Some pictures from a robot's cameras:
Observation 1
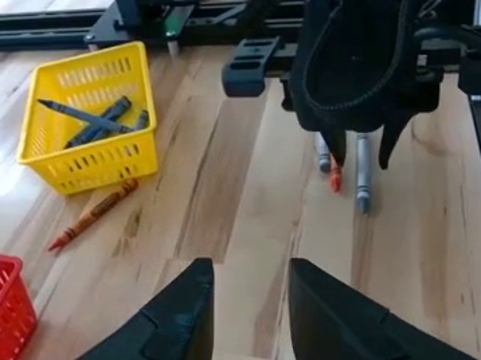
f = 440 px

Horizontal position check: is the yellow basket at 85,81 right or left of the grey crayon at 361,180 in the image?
Left

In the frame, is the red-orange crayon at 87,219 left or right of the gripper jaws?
Left

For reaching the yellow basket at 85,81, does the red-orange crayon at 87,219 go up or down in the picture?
Up

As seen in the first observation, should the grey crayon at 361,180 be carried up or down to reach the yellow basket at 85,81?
Up

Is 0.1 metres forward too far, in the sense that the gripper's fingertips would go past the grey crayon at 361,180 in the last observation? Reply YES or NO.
NO

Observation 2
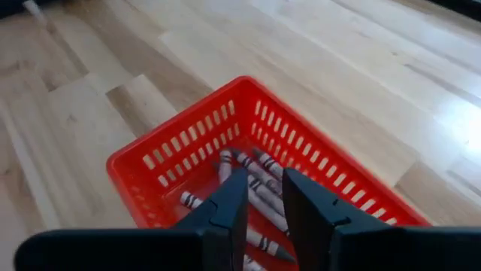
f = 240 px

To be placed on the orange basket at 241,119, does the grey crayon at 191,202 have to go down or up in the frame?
Up

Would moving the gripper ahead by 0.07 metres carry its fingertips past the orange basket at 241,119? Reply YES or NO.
NO

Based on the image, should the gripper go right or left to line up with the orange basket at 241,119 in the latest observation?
Left

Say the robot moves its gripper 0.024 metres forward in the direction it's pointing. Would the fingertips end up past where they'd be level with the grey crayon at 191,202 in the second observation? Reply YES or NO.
NO

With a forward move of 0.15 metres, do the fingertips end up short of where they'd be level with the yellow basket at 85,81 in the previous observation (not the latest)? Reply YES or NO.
YES

